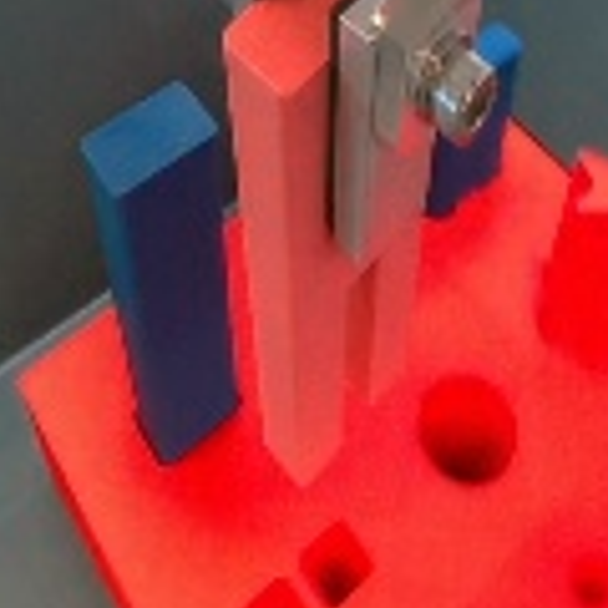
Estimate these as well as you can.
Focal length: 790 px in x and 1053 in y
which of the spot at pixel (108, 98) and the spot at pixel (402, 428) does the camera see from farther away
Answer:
The spot at pixel (108, 98)
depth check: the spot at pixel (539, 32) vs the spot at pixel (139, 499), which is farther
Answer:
The spot at pixel (539, 32)
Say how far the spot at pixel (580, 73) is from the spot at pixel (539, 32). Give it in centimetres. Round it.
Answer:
3 cm
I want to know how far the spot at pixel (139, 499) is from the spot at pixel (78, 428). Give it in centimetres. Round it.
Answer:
3 cm
